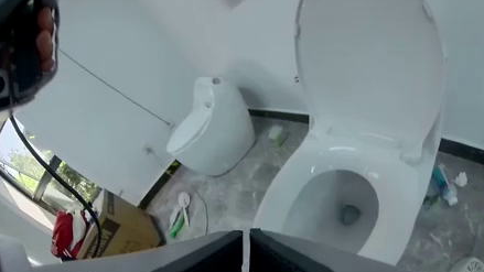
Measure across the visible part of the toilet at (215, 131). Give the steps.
Actual size ≈ 63.4 cm
Opposite edges: (197, 172), (235, 88)
Size in the image = √((235 - 197)² + (172 - 88)²) = 92 px
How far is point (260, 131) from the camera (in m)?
1.38
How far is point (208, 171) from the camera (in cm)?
118.9
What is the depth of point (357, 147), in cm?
39.9
